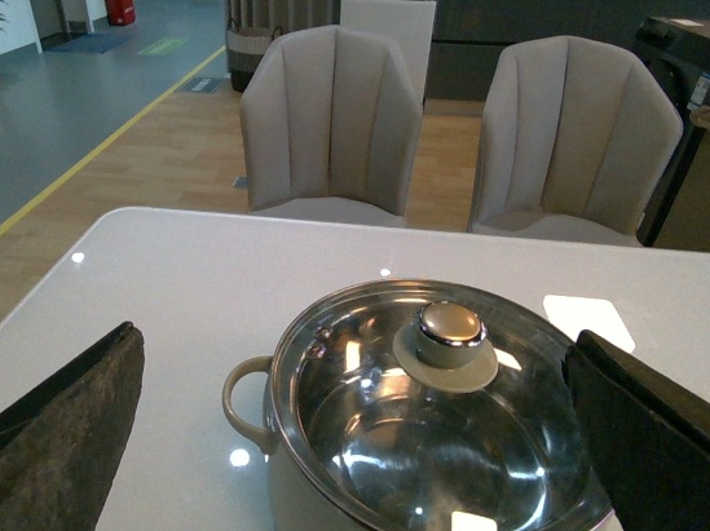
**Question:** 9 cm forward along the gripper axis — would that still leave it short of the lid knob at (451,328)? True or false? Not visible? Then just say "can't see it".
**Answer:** True

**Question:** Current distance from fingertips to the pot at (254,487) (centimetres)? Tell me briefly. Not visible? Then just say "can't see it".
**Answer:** 40.3 cm in a straight line.

